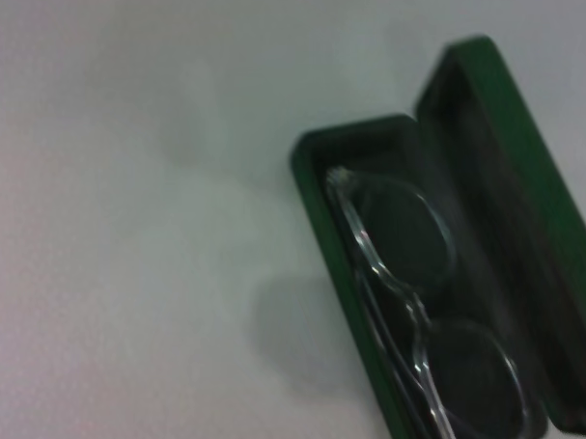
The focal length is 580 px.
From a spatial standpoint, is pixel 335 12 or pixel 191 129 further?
pixel 335 12

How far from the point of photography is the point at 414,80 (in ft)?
1.019

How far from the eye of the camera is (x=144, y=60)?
274 millimetres

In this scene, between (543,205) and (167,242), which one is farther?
(167,242)

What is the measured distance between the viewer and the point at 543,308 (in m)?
0.226

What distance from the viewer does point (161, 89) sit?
27.0 centimetres

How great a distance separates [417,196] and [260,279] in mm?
83

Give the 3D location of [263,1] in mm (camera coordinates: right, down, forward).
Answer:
(-15, -113, 304)

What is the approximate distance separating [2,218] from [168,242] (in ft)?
0.210

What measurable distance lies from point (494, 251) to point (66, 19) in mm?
218

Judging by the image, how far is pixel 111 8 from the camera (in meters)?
0.280

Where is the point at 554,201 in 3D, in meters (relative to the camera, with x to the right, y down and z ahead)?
(0.094, -0.007, 0.210)

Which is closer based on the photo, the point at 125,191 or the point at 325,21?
the point at 125,191

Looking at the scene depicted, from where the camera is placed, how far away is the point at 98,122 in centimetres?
25.8

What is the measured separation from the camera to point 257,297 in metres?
0.249

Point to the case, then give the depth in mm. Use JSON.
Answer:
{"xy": [488, 109], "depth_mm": 218}

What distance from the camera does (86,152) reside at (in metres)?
0.252

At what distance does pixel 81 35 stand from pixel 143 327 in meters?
0.138

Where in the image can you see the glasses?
(402, 283)
